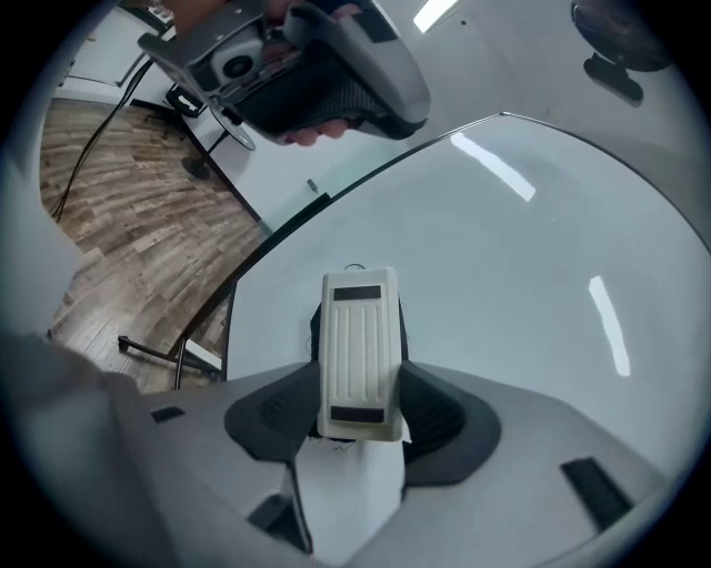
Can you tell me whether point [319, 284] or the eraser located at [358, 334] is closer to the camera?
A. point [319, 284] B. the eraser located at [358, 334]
B. the eraser located at [358, 334]
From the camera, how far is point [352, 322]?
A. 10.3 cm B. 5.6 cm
A. 10.3 cm
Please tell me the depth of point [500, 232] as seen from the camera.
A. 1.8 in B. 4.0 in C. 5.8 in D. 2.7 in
C. 5.8 in
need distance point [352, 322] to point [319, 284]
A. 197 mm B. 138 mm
B. 138 mm
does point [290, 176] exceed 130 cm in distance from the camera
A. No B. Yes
B. Yes
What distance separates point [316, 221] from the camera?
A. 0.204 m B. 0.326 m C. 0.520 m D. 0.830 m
B. 0.326 m
